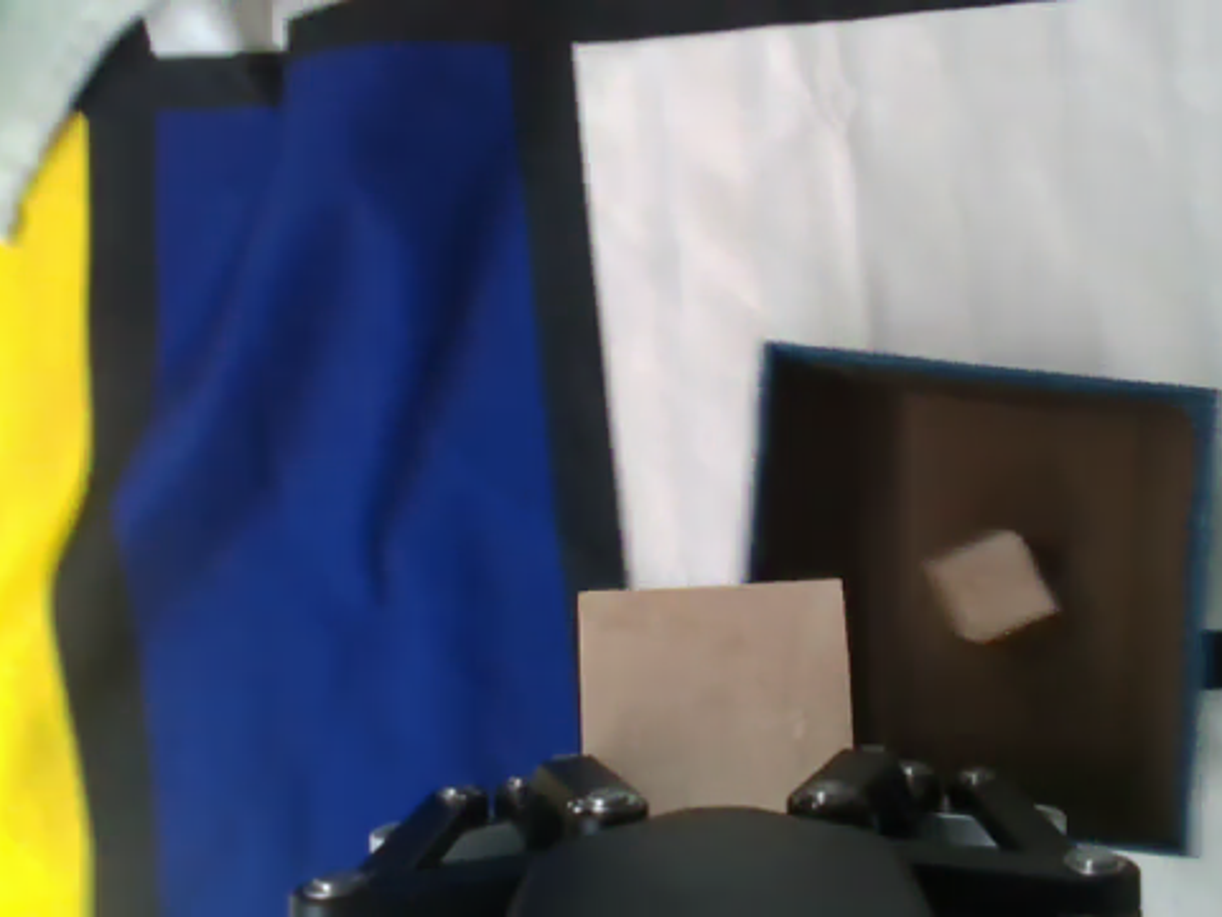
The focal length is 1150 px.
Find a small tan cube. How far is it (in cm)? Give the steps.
Pixel: (989, 576)
Endpoints: (971, 542), (1011, 631)
Size in the image = sqrt((1011 - 971)^2 + (631 - 542)^2) = 98 px
True size: about 3.3 cm
Depth = focal length * true size / size in the image = 1150 * 3.3 / 98 = 38.7 cm
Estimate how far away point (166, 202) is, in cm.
43.9
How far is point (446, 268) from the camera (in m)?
0.434
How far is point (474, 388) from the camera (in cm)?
43.5
